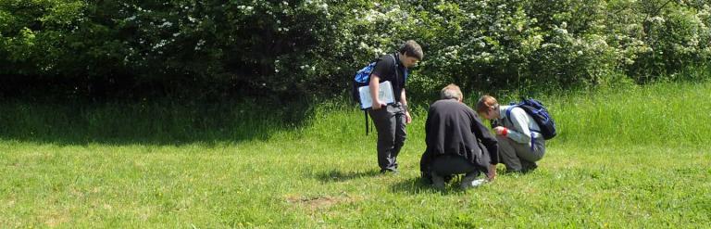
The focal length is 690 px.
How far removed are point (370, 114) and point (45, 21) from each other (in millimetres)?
7260

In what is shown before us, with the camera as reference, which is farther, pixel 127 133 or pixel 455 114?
pixel 127 133

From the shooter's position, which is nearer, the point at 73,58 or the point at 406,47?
the point at 406,47

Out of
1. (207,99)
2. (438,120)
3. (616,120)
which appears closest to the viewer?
(438,120)

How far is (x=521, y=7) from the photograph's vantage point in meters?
12.0

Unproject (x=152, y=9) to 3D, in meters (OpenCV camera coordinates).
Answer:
(-3.36, -1.73, 11.41)

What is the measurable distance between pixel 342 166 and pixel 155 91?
6423 millimetres

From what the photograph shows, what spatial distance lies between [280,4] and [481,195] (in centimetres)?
548

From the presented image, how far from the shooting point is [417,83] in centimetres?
1252

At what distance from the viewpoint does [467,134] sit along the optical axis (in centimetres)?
617

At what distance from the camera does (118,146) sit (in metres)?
10.4

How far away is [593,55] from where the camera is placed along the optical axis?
11727 mm

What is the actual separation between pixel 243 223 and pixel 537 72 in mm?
8085

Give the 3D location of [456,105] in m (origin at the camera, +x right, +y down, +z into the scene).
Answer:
(0.92, -0.08, 6.25)

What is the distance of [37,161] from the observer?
861 cm

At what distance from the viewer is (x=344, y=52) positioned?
457 inches

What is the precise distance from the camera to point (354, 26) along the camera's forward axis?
445 inches

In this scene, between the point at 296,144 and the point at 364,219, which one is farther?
the point at 296,144

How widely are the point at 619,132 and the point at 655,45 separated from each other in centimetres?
388

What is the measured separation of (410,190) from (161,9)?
6.74m

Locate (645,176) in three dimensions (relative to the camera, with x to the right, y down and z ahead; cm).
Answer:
(282, 60, 671)

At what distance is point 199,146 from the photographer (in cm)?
1045

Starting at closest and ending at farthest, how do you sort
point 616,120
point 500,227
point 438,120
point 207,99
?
point 500,227
point 438,120
point 616,120
point 207,99
